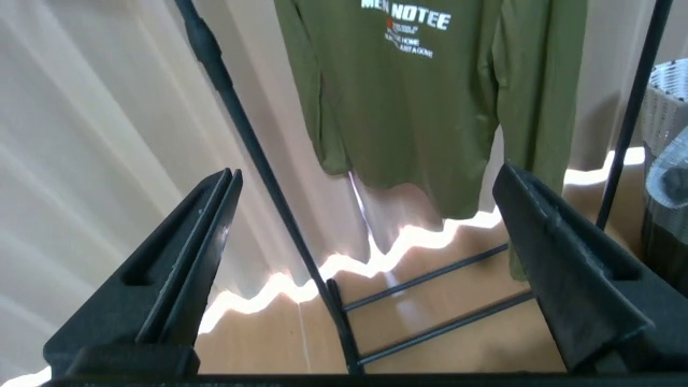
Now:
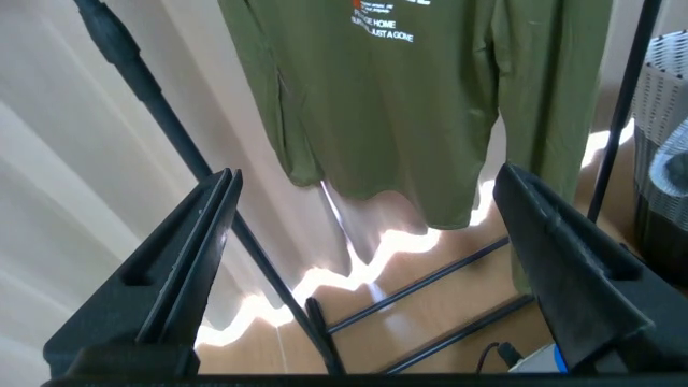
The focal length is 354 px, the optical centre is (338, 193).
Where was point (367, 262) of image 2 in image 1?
[384, 252]
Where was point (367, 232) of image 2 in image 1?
[387, 224]
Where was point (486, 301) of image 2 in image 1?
[492, 296]
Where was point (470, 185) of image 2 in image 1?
[475, 179]
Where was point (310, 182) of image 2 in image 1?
[339, 171]
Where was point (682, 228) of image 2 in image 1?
[681, 241]
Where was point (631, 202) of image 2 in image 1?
[639, 216]
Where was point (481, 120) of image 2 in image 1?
[485, 125]
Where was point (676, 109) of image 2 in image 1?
[678, 128]
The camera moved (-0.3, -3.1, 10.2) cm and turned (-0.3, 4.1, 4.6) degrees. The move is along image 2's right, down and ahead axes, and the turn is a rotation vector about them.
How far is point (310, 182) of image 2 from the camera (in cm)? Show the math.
Same point in image 1: (339, 171)
Lens distortion: small
With the camera's turn undone = (339, 171) rotated by (0.3, -4.1, -4.6) degrees = (312, 170)
Shift in y = 170 − 182 = -12 px
Pixels from centre = 170 − 193 = -23 px
Depth = (focal length × move down − pixels from centre × move ahead) / shift = (354 × (-3.1) − (-23) × 10.2) / (-12) = (-1097.4 − (-234.6)) / (-12) = -862.8 / (-12) = 71.9 cm
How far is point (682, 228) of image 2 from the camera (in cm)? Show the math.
Same point in image 1: (681, 241)
Lens distortion: small
With the camera's turn undone = (681, 241) rotated by (0.3, -4.1, -4.6) degrees = (637, 211)
Shift in x = 637 − 682 = -45 px
Pixels from centre = 637 − 338 = 299 px
Depth = (focal length × move right − pixels from centre × move ahead) / shift = (354 × (-0.3) − 299 × 10.2) / (-45) = (-106.2 − 3049.8) / (-45) = -3156 / (-45) = 70.1 cm
